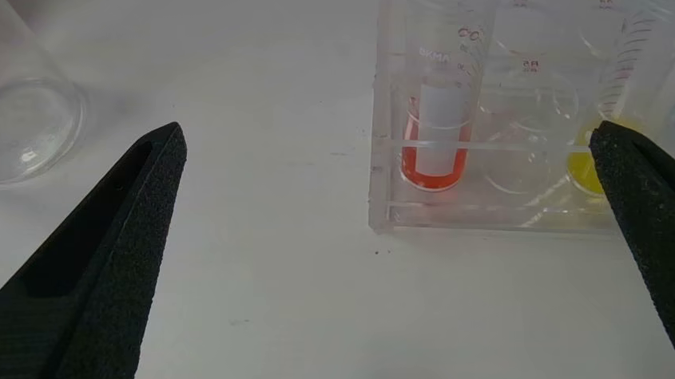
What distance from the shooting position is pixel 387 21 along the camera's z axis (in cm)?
31.2

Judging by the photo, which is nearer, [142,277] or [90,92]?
[142,277]

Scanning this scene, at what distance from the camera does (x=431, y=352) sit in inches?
9.02

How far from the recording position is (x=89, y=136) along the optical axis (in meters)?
0.287

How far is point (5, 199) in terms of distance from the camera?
273 mm

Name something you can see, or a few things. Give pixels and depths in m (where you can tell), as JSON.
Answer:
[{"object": "clear tube rack", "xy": [522, 111]}, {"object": "red tube", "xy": [436, 118], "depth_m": 0.218}]

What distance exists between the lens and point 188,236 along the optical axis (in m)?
0.258

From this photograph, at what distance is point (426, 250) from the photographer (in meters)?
0.248

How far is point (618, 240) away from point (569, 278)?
0.108 ft

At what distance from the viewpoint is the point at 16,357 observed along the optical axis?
6.6 centimetres

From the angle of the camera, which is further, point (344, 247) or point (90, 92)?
point (90, 92)

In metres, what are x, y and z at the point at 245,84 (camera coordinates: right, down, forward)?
(-0.053, -0.061, 0.297)

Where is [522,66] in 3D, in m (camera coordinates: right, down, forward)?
(0.107, -0.071, 0.291)

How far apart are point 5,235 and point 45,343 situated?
0.775 ft

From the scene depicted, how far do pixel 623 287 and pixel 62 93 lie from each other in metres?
0.291

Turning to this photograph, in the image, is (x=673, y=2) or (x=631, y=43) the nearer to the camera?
(x=673, y=2)

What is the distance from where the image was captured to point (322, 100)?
0.950 feet

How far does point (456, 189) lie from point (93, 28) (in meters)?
0.245
